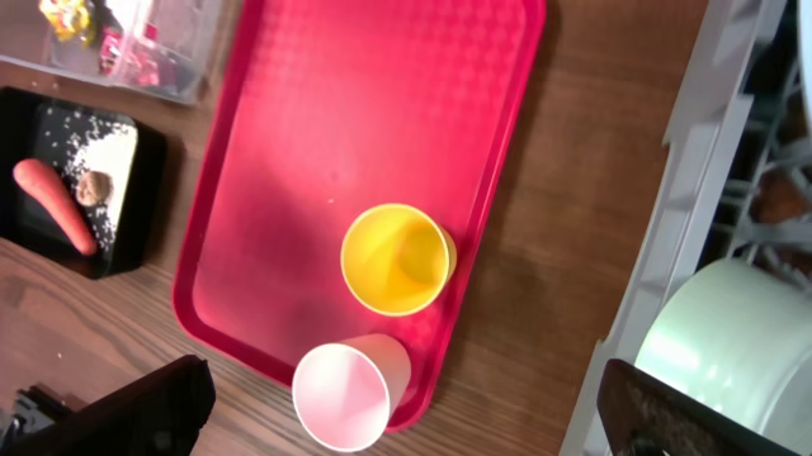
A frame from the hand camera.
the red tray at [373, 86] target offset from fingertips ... Left 2.9 centimetres, up 3.1 centimetres and forward 32.9 centimetres
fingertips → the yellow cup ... 25.6 centimetres
